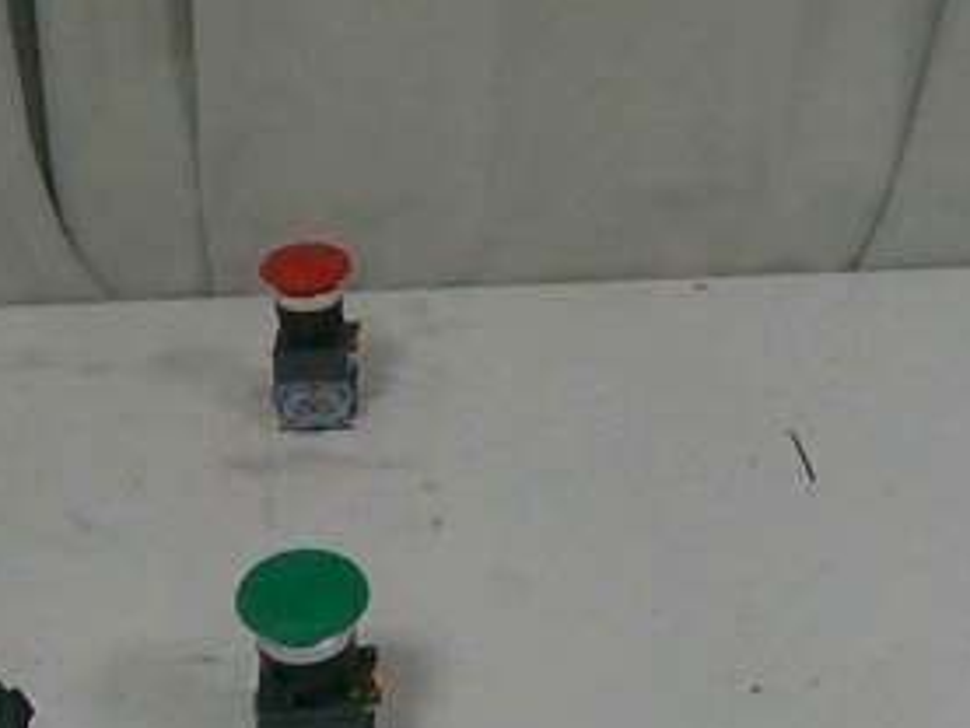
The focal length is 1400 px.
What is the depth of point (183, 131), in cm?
65.7
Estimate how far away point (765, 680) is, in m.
0.472
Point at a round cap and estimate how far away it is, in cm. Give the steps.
Location: (313, 267)
Edge pixels: (260, 271), (348, 271)
Size in the image = 348 - 260 = 88 px
Actual size ~ 3.6 cm
Distance from the camera = focal length * actual size / size in the image = 1400 * 3.6 / 88 = 57.3 cm
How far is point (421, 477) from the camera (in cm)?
57.9
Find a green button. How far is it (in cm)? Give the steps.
Location: (299, 600)
Edge pixels: (236, 598), (365, 598)
Size in the image = 365 - 236 = 129 px
Actual size ~ 3.7 cm
Distance from the camera = focal length * actual size / size in the image = 1400 * 3.7 / 129 = 40.2 cm
